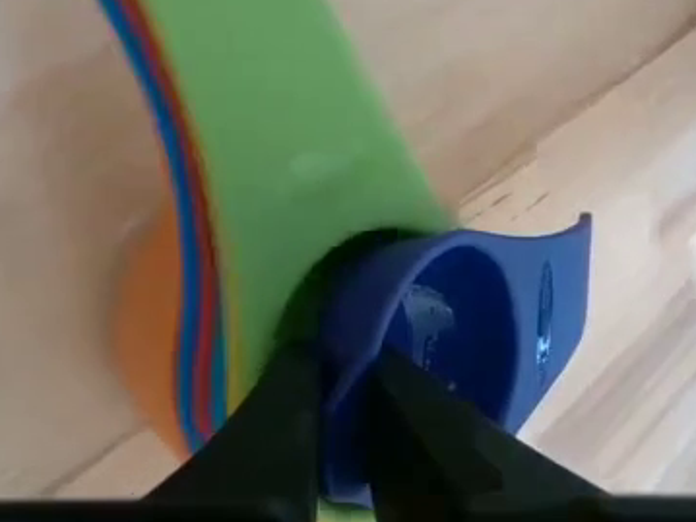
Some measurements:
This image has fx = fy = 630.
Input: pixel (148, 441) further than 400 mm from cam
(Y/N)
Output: N
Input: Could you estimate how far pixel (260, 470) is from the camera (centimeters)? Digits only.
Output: 6.2
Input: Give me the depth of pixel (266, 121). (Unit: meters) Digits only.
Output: 0.105
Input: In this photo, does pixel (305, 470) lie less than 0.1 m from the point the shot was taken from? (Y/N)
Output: Y
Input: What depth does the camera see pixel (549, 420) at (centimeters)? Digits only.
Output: 28.0
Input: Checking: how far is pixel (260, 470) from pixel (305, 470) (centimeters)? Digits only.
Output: 0.5
